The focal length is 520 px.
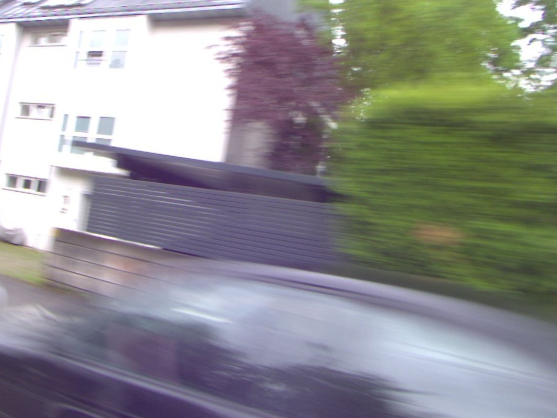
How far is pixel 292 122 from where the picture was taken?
1478cm

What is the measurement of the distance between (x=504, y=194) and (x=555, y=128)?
0.77 m

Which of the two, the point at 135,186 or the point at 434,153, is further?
the point at 135,186

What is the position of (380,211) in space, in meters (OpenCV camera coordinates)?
(1.15, 0.04, 6.14)

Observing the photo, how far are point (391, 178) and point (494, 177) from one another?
1.03 metres

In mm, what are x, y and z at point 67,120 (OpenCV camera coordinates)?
(-7398, -2982, 17369)

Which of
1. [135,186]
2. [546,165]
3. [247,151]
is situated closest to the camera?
[546,165]

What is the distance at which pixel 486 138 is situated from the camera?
225 inches

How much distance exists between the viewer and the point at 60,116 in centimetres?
1751

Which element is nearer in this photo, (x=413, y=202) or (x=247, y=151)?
(x=413, y=202)

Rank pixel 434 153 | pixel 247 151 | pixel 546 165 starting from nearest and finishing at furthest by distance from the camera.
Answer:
pixel 546 165 < pixel 434 153 < pixel 247 151

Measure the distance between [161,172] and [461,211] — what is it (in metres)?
5.90

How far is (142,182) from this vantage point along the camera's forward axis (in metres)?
8.41

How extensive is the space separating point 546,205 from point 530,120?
33.1 inches

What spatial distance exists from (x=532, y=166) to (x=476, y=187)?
539 millimetres

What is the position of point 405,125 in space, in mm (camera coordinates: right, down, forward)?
(1415, -903, 6134)

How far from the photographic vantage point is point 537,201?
5460 millimetres

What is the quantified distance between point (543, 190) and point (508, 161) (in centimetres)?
43

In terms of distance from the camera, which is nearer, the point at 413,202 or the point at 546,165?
the point at 546,165

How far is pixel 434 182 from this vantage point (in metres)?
5.92

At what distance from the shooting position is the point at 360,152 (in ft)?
20.7

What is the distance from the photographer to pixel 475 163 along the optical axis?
18.9 ft

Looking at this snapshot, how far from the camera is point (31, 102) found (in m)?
18.9
